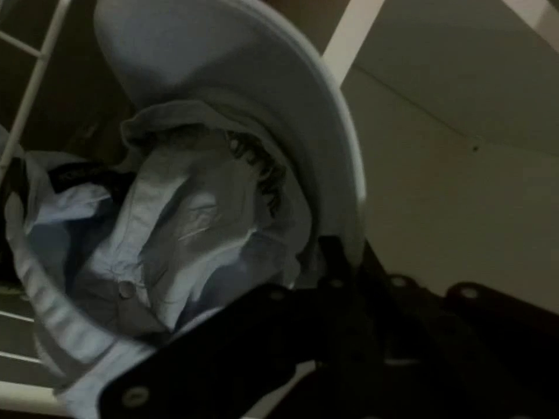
Question: As seen in the photo, which lies farther from the camera: the spot at (x=377, y=111) or the grey-blue cap at (x=204, y=210)?
Answer: spot at (x=377, y=111)

Question: Between the spot at (x=462, y=227) and the spot at (x=371, y=254), which is at greater depth?
Answer: spot at (x=462, y=227)

Question: Need to know how much deeper the spot at (x=434, y=164) is than the spot at (x=470, y=85). Measure in meters.
Answer: 0.223

